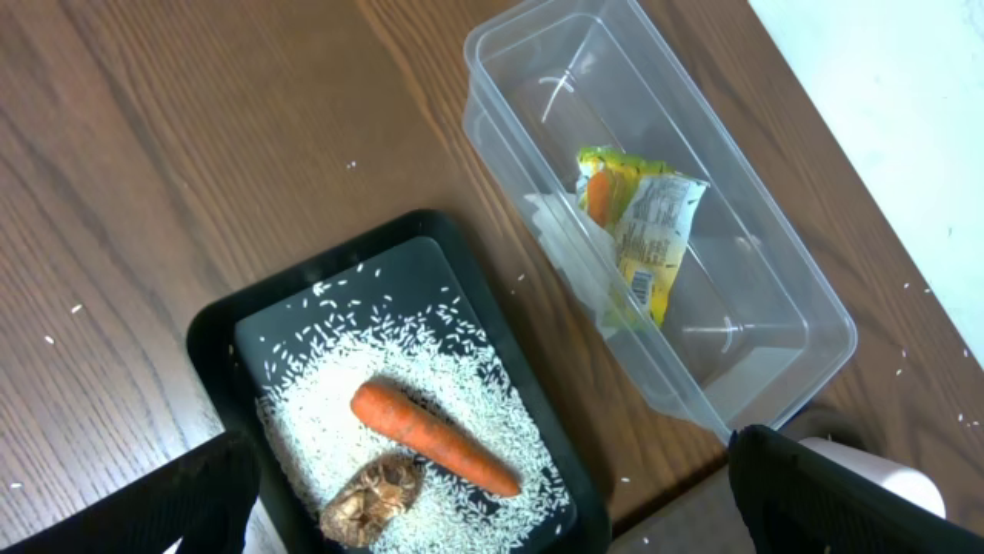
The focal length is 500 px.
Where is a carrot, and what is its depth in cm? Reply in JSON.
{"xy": [385, 408], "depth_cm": 33.2}
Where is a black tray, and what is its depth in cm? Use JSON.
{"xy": [231, 383], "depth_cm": 33.5}
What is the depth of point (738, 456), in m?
0.095
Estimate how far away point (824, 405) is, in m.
0.442
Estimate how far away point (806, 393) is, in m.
0.329
